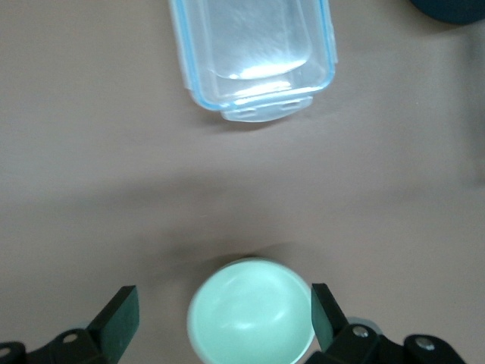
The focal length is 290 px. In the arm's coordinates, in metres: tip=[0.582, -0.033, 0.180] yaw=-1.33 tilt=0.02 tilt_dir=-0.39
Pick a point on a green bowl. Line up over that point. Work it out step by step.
Green bowl: at (250, 316)
Spot straight below the gripper: (231, 218)
Offset right in the picture ≈ 0.022 m
Offset up in the picture ≈ -0.117 m
Picture right, in the arm's axes = (cos(yaw), sin(yaw)) = (cos(-1.33), sin(-1.33)) = (0.238, -0.971)
Picture up, in the arm's axes = (-sin(yaw), cos(yaw)) = (0.971, 0.238)
Move = offset right × picture right + offset up × picture up = 0.022 × (0.238, -0.971) + (-0.117) × (0.971, 0.238) = (-0.108, -0.049) m
Target = tip + move = (0.582, -0.033) + (-0.108, -0.049) = (0.474, -0.082) m
Length of the move = √((-0.108)² + (-0.049)²) = 0.119 m
Lined up already (within 0.02 m)? 0.119 ≥ 0.02, so no
